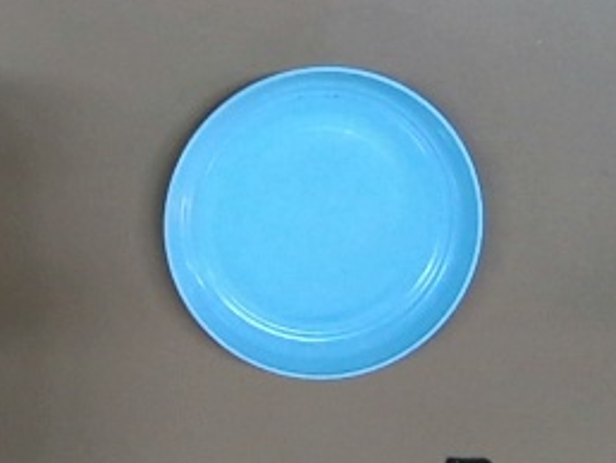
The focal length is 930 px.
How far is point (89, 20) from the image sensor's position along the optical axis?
0.554m

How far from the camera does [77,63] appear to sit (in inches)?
22.05

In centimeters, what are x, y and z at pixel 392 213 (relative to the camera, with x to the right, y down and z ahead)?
(5.3, -1.3, 59.8)

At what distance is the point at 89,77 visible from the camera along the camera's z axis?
22.16 inches

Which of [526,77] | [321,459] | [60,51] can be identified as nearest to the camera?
[60,51]

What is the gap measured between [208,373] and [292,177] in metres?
0.142

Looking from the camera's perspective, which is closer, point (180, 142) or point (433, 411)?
point (180, 142)

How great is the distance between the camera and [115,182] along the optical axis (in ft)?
1.906

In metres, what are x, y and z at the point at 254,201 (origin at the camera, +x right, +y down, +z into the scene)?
(-0.035, -0.020, 0.587)

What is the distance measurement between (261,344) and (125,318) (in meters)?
0.090

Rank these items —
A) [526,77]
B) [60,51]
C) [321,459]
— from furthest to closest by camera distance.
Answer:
1. [321,459]
2. [526,77]
3. [60,51]

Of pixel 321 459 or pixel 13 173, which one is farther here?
pixel 321 459

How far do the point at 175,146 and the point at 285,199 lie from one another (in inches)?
3.03

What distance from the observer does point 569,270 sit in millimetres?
632

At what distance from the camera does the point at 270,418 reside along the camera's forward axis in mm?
631

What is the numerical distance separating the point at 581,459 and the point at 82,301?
0.355 meters

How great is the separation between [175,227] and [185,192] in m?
0.023

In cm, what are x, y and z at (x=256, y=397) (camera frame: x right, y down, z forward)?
(-3.5, 10.8, 62.7)

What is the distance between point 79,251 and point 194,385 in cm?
11.7

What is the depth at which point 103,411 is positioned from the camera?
0.616 metres

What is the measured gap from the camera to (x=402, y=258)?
604mm

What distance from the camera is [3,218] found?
57.7 centimetres

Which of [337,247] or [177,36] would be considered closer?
[177,36]
